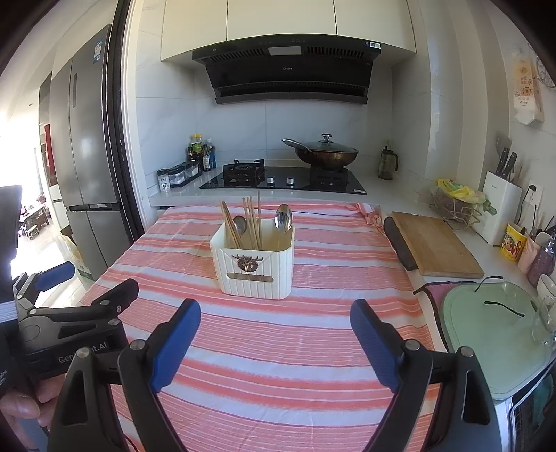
Q1. nearer the camera? the spot at (x=131, y=319) or the spot at (x=312, y=418)
A1. the spot at (x=312, y=418)

Q2. Find the distance between the spot at (x=377, y=401) and the camera.
A2. about 234mm

Q3. Please report the distance between the lens and the spot at (x=373, y=242).
A3. about 620mm

Q4. How far off is the spot at (x=395, y=373) from whoever took this picture?
A4. about 62mm

Q5. Can you tell me whether the spot at (x=179, y=328) or the spot at (x=319, y=288) is closer to the camera?
A5. the spot at (x=179, y=328)

Q6. Let me check the distance from the spot at (x=377, y=401) to the spot at (x=319, y=288).
A6. about 281mm

